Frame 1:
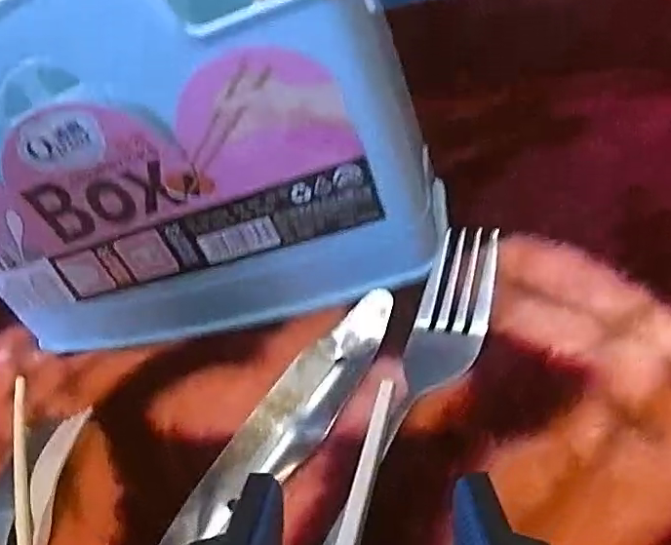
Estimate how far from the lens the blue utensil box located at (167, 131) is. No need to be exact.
~17 cm.
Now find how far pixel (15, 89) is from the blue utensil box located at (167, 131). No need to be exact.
~5 cm.
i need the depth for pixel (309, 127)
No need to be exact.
~17 cm.
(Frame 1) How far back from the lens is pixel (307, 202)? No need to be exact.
~19 cm.
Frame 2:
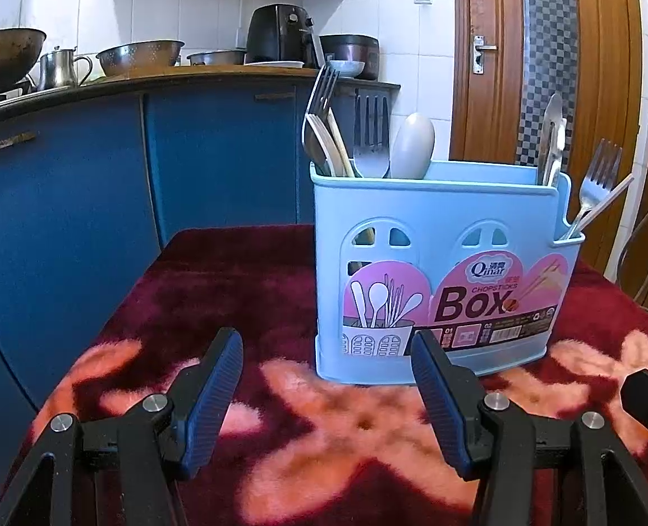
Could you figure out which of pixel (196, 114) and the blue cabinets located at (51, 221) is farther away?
Pixel (196, 114).
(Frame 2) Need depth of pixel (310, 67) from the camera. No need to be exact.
~111 cm.
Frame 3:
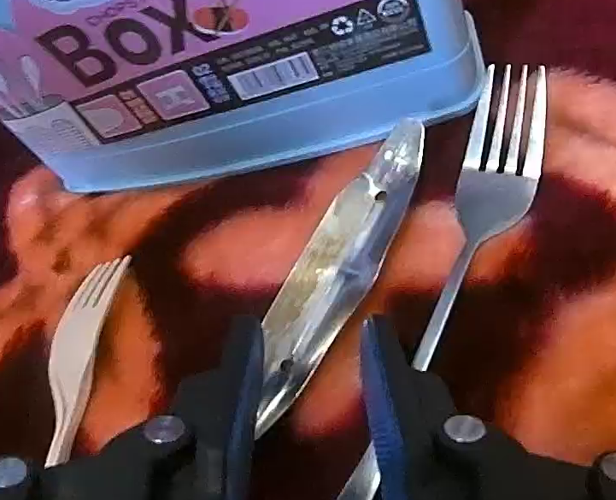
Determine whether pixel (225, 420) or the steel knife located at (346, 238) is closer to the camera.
Pixel (225, 420).
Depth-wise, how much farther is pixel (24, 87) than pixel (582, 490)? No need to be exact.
~9 cm.
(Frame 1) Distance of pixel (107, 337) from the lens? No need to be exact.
~23 cm.
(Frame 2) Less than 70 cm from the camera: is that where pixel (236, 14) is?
No.
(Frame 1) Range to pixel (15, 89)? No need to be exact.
~16 cm.
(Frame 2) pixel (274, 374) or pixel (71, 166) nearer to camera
Pixel (274, 374).
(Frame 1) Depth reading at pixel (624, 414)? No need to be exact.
~14 cm.
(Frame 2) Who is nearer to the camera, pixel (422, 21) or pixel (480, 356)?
Pixel (480, 356).
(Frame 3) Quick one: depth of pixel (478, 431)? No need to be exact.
~8 cm.
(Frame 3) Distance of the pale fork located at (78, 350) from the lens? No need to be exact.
~16 cm.
